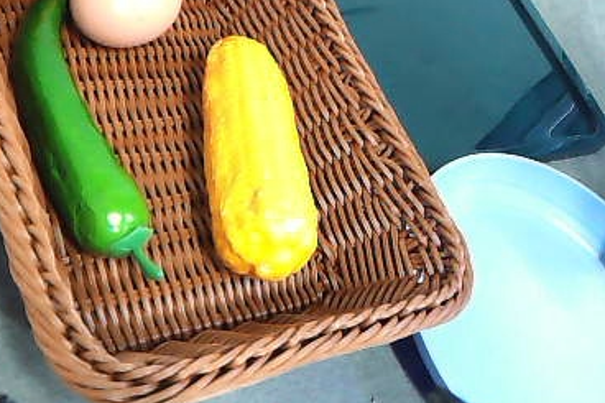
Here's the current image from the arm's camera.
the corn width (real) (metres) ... 0.044
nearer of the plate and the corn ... corn
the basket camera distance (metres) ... 0.244
